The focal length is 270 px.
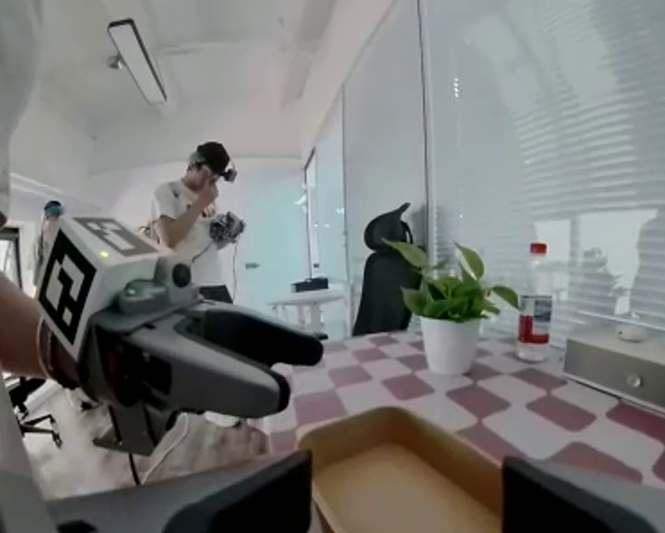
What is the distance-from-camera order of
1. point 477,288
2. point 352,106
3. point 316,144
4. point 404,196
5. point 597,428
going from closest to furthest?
point 597,428
point 477,288
point 404,196
point 352,106
point 316,144

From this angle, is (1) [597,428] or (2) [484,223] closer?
(1) [597,428]

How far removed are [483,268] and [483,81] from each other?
0.695 meters

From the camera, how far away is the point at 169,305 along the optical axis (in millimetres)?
207

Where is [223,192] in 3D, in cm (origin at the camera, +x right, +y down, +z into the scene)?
(-152.9, -103.9, 389.7)

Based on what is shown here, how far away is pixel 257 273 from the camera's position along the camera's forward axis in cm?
401.1

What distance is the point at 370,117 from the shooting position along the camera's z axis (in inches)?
62.23

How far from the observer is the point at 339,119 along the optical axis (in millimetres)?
2197

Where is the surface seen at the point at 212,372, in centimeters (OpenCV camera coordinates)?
(-6.3, 5.0, 13.1)

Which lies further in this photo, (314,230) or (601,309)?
(314,230)

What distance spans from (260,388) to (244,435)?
1.785m

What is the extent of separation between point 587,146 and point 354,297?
58.90 inches

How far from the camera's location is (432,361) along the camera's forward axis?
409 mm

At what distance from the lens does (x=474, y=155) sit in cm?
78.1

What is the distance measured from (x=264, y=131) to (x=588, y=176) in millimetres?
4242

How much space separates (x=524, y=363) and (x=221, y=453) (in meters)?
1.657

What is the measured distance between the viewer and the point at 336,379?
0.436m

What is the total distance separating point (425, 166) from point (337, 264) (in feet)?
4.917

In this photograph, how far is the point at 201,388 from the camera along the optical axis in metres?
0.132

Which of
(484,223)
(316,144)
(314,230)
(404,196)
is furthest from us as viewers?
(314,230)

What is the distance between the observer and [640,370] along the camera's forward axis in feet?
0.616

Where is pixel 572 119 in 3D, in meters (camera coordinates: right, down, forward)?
(0.507, -0.375, 0.449)

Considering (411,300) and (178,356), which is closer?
(178,356)
